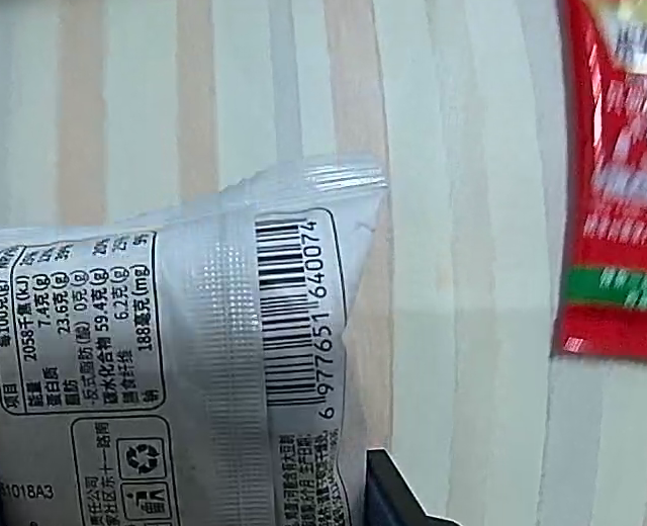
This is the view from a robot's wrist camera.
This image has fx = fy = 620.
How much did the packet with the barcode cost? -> I can't tell its price from the photo.
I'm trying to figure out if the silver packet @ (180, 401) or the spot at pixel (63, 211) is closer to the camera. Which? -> The closer one is the silver packet @ (180, 401).
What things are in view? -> Two packets, a striped surface, a dark object
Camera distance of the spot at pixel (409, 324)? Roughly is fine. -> Roughly 187 millimeters from the viewpoint.
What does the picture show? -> A pale snack packet with a barcode and a red packet lie on a striped surface, with a dark object at the bottom edge.
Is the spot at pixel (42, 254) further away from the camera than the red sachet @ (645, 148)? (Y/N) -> N
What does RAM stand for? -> Random access memory
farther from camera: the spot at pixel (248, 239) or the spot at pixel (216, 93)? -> I think the spot at pixel (216, 93).
